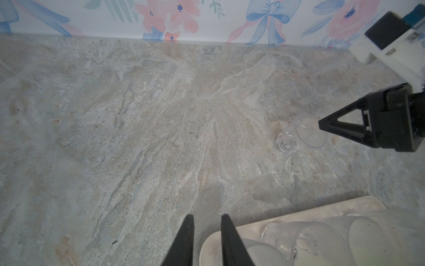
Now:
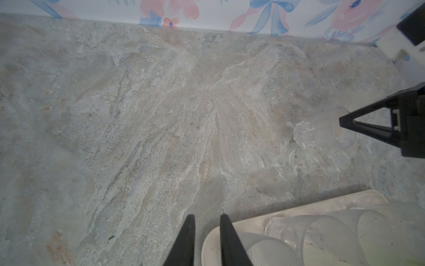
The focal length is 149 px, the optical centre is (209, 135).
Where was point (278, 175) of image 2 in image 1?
[274, 182]
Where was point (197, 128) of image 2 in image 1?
[196, 136]
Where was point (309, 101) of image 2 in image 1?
[306, 109]
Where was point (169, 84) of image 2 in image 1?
[170, 96]
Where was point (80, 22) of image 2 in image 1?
[88, 39]
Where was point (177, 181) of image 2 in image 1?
[177, 188]
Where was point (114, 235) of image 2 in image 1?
[117, 240]
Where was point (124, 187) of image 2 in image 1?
[127, 194]
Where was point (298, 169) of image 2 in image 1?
[295, 175]
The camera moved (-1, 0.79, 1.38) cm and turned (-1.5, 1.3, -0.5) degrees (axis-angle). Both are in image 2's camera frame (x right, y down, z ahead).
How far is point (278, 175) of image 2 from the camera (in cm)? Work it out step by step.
Same point in image 1: (274, 182)
Lens distortion: small
Without the rotation = (274, 182) rotated by (1.5, -1.3, 0.5) degrees = (269, 178)
Disparity in x = 269 - 278 = -9 px, too small to triangulate
Depth by eye ≈ 28.6 cm
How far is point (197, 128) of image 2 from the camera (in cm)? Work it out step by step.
Same point in image 1: (196, 136)
Lens distortion: small
Without the rotation = (196, 136) rotated by (1.5, -1.3, 0.5) degrees = (193, 132)
Disparity in x = 193 - 197 = -4 px, too small to triangulate
Depth by eye ≈ 28.7 cm
